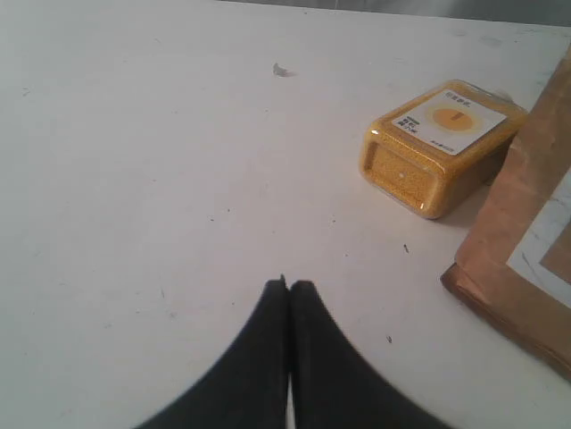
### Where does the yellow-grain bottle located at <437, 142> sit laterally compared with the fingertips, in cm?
Seen from the wrist camera, the yellow-grain bottle located at <437, 142> is offset from the fingertips by 11.4 centimetres right.

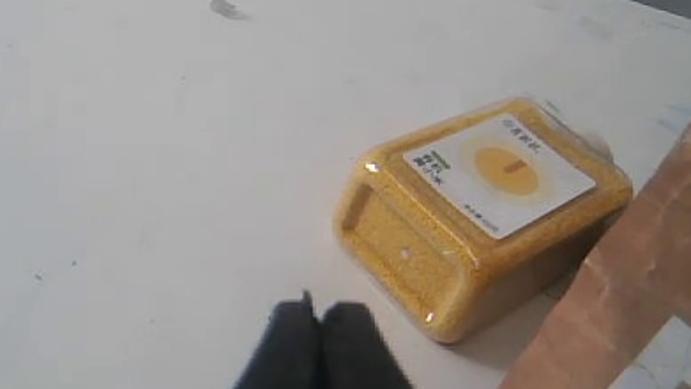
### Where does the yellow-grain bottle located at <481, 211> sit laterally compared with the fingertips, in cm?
Seen from the wrist camera, the yellow-grain bottle located at <481, 211> is offset from the fingertips by 7.2 centimetres right.

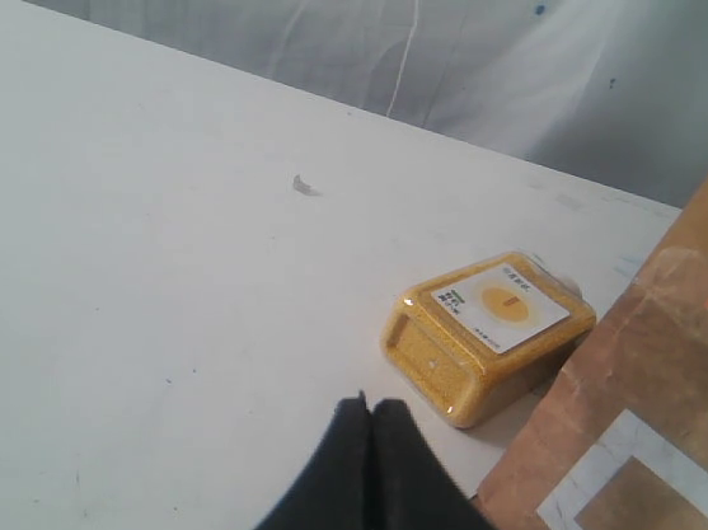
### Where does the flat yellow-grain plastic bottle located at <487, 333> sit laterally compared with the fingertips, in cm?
Seen from the wrist camera, the flat yellow-grain plastic bottle located at <487, 333> is offset from the fingertips by 7.2 centimetres right.

